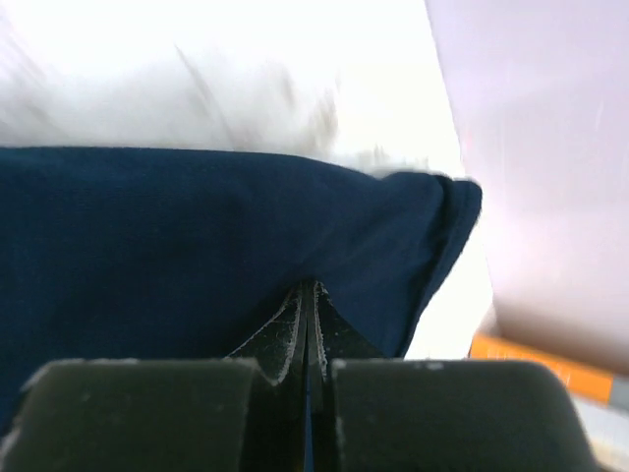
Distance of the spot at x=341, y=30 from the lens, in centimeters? Maybe 14.4 centimeters.
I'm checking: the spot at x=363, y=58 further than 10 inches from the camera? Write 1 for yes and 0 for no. 0
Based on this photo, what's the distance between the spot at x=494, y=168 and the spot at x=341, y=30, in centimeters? Roughly 11.9 centimeters in a straight line.
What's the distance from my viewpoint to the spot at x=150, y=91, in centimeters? 10.4 centimeters.
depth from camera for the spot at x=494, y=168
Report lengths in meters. About 0.211 meters.
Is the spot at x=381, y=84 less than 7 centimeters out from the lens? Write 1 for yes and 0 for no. 0
